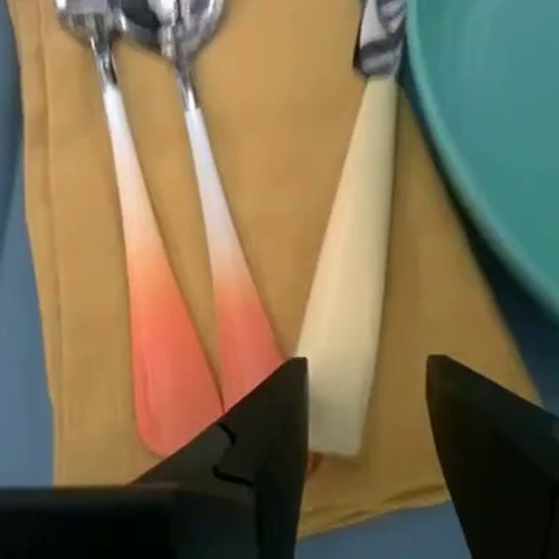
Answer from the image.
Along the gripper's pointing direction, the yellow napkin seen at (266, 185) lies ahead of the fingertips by 5 centimeters.
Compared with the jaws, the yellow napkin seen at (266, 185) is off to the left.
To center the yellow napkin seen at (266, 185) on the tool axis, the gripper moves 3 centimeters left and 3 centimeters up.
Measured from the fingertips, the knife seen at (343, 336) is 2 centimeters away.
